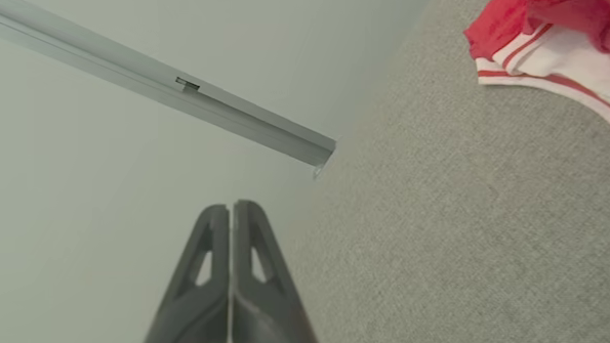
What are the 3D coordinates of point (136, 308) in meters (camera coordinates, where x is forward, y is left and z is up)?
(0.920, 0.318, -0.261)

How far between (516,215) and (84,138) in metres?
0.675

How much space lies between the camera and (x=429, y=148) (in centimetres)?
32.4

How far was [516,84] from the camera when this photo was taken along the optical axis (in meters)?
0.274

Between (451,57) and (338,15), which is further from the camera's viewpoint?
(338,15)

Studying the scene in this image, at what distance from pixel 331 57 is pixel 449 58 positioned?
0.399 meters

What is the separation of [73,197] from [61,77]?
20.7 cm

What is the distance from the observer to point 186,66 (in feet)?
2.328

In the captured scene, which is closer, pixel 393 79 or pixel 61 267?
pixel 393 79

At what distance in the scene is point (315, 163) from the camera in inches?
32.77

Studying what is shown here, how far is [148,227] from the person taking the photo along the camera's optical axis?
2.762 feet

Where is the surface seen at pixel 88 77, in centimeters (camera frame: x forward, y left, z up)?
(70.7, 31.9, 14.0)

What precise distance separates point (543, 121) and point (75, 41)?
622 millimetres

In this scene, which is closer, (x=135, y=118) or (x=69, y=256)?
(x=135, y=118)

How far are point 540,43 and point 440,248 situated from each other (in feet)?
0.359

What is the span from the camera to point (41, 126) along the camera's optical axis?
0.730 m

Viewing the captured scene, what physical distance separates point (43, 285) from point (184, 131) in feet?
1.343

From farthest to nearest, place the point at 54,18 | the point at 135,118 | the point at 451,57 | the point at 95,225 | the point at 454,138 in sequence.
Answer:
the point at 95,225, the point at 135,118, the point at 54,18, the point at 451,57, the point at 454,138

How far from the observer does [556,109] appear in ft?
0.811

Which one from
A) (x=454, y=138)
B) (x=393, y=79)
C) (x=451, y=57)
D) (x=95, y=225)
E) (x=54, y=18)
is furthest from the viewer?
(x=95, y=225)

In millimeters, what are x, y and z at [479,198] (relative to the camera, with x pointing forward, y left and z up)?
(266, -84, -13)

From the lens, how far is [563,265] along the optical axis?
0.691ft

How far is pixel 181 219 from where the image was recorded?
0.839 meters
